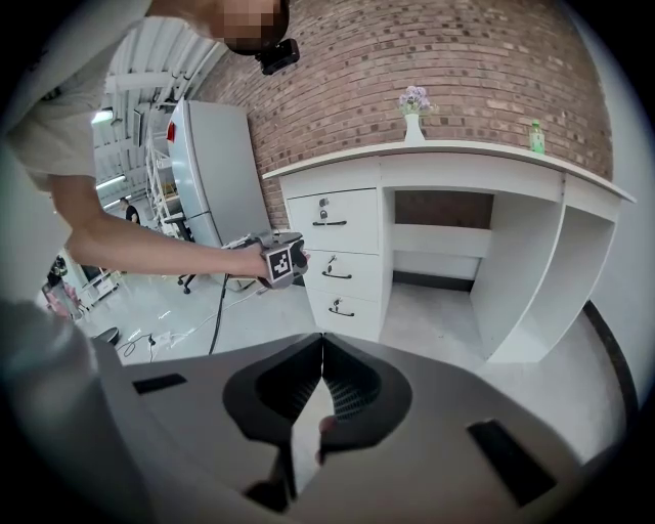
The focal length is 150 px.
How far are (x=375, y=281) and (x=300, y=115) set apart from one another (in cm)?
115.5

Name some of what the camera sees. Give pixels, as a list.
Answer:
- green bottle [533,136]

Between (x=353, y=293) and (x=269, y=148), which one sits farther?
(x=269, y=148)

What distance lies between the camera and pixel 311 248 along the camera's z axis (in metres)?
0.547

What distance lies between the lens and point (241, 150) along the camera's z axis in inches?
39.40

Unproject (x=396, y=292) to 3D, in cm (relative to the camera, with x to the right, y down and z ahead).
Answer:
(45.5, 22.5, 92.4)

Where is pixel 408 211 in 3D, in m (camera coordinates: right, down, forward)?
(0.472, -0.256, 0.796)

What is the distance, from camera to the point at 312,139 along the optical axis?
892 millimetres

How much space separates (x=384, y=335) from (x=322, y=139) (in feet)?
3.886

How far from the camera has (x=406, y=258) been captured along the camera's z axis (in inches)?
35.05

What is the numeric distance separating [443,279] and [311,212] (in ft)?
2.955

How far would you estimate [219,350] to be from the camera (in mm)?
677

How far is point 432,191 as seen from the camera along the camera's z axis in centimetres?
69.0

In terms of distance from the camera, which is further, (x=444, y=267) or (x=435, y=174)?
(x=444, y=267)

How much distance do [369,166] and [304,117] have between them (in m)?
0.906

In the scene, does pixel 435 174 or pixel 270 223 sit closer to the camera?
pixel 435 174

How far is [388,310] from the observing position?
31.77 inches

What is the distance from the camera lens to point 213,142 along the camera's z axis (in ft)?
2.611
